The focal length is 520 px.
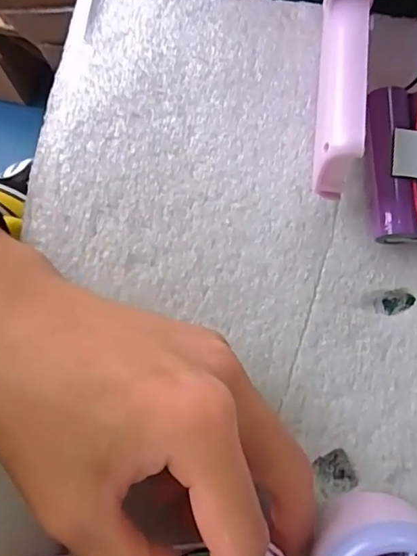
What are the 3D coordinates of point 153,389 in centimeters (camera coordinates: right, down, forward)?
(-1.6, 3.2, 15.4)

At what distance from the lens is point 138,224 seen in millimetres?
230

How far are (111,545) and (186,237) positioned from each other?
0.397 feet

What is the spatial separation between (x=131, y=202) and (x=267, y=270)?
2.64 inches

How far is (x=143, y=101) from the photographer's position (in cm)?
24.4

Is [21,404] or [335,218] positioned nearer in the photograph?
[21,404]

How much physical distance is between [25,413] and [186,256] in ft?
0.316

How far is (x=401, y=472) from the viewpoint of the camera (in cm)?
20.9

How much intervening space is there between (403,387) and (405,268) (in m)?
0.051

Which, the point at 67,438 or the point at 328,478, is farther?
the point at 328,478

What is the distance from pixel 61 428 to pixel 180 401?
0.115 ft

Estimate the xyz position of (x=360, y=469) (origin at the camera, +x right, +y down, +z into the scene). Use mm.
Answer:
(61, 77, 211)

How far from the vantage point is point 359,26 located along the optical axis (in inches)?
7.89

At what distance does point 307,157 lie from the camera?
0.765ft

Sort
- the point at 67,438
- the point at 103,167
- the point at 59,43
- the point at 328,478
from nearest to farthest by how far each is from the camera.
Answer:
the point at 67,438, the point at 328,478, the point at 103,167, the point at 59,43

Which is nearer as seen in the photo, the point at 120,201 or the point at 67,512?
the point at 67,512

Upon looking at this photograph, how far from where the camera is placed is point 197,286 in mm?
225

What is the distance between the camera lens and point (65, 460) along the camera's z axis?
0.154m

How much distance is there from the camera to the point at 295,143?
0.235m

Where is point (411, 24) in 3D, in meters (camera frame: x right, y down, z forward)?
(0.098, -0.123, 0.248)

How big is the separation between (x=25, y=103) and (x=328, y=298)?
3.137ft

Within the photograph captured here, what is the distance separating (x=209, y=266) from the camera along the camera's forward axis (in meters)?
0.226

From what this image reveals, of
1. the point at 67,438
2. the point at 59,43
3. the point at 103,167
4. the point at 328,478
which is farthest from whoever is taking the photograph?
the point at 59,43
